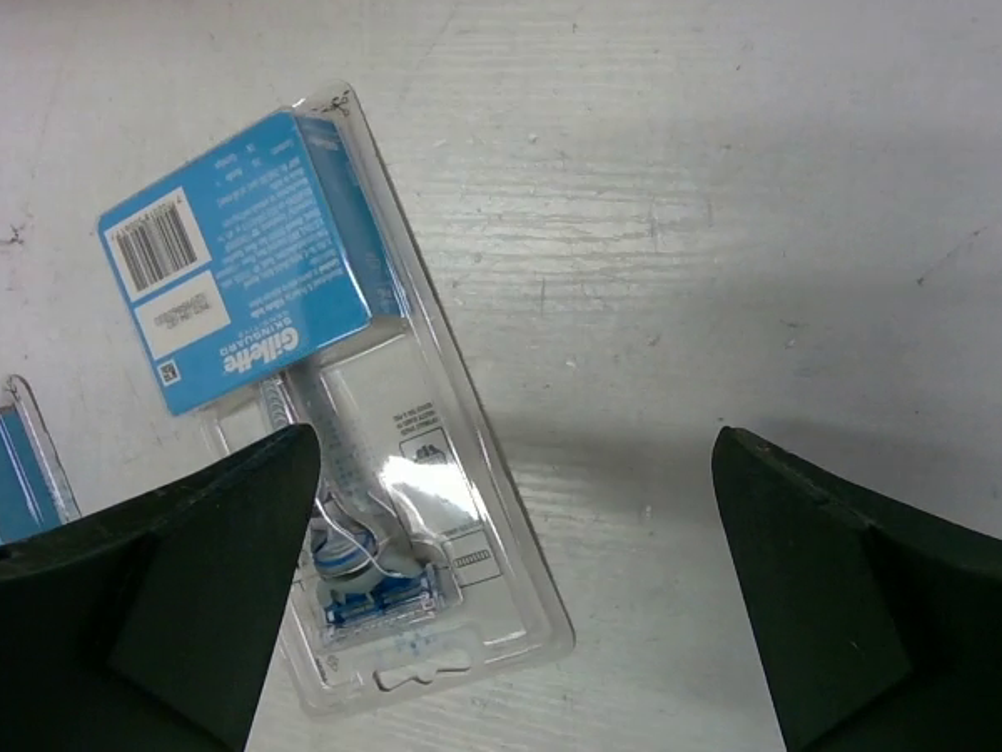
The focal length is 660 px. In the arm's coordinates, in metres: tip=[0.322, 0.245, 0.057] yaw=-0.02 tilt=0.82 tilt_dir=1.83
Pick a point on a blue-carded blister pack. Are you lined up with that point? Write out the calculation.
Blue-carded blister pack: pixel (276, 288)
Spot straight below the gripper: (556, 395)
Error right in the picture ≈ -0.081 m
Error up in the picture ≈ 0.032 m
Picture right, in the arm's axes = (cos(yaw), sin(yaw)) = (cos(-0.02), sin(-0.02)) = (1.000, -0.020)
Picture up, in the arm's axes = (-sin(yaw), cos(yaw)) = (0.020, 1.000)
Move = error right × picture right + error up × picture up = -0.081 × (1.000, -0.020) + 0.032 × (0.020, 1.000) = (-0.080, 0.034) m
Target = tip + move = (0.322, 0.245) + (-0.080, 0.034) = (0.242, 0.279) m
Distance to move = √((-0.080)² + 0.034²) = 0.087 m
Lined up (within 0.02 m)? 0.087 ≥ 0.02, so no
